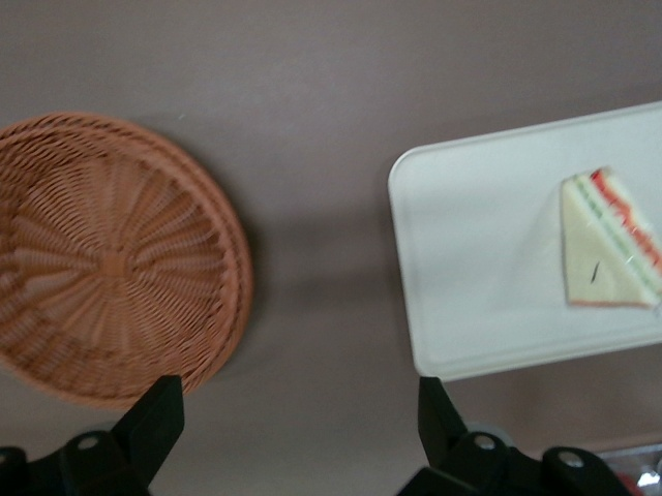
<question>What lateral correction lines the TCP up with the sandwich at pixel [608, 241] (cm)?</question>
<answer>It's 27.1 centimetres to the right.</answer>
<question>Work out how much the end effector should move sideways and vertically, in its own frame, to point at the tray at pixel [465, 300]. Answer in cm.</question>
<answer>It's 16.2 centimetres to the right and 4.7 centimetres down.</answer>
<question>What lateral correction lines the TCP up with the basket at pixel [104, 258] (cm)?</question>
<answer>It's 22.4 centimetres to the left.</answer>
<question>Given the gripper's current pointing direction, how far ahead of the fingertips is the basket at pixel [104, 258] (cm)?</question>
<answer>That'd be 25.7 centimetres.</answer>
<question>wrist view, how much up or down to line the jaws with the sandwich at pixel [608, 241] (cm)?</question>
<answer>About 2.8 centimetres up.</answer>
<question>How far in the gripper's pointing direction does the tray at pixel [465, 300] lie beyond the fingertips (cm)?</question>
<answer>I'd say 28.0 centimetres.</answer>
